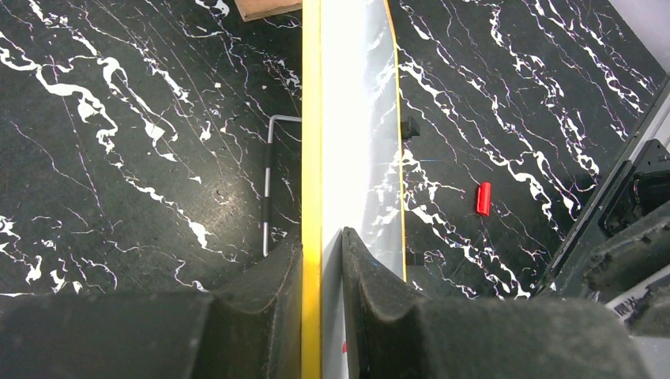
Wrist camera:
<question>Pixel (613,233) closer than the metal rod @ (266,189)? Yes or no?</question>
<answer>no</answer>
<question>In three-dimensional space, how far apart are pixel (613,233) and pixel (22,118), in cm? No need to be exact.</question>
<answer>72 cm</answer>
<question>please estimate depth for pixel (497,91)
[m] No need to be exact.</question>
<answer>0.47 m</answer>
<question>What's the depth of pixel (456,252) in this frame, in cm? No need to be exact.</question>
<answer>41 cm</answer>
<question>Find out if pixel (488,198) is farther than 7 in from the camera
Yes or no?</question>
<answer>yes</answer>
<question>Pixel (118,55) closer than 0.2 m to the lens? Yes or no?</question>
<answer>no</answer>
